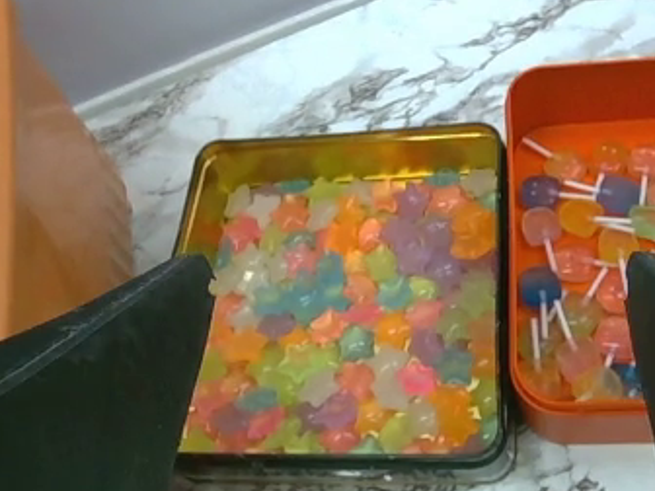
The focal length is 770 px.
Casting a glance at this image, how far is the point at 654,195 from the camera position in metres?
0.390

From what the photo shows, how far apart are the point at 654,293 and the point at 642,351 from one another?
0.014 m

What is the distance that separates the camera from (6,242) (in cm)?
28.7

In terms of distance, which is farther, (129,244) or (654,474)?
(129,244)

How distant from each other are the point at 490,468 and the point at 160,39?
357 mm

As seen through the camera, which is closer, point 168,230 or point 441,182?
point 441,182

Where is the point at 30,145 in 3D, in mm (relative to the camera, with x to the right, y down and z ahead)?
(-122, -42, 334)

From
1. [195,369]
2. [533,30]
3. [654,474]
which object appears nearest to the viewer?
[195,369]

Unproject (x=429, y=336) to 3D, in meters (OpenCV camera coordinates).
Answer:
(0.052, 0.045, 0.388)

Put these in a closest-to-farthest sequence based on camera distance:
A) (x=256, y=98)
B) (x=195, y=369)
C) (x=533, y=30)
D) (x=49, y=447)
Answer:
(x=49, y=447)
(x=195, y=369)
(x=533, y=30)
(x=256, y=98)

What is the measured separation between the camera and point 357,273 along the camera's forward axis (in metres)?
0.418

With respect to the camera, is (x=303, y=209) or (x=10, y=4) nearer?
(x=10, y=4)

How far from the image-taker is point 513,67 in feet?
1.530

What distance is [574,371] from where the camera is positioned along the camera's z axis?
35.9 centimetres

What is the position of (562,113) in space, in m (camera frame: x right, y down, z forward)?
(0.135, -0.076, 0.423)

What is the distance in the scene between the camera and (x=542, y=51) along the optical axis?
1.527 ft

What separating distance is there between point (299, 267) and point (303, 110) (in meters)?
0.122

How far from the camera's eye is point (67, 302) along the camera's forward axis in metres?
0.333

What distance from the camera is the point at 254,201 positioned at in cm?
45.6

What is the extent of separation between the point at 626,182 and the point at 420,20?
19.1cm

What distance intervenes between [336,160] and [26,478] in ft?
1.158

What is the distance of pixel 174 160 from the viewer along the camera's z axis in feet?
1.671

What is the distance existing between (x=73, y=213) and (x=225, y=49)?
0.219 metres
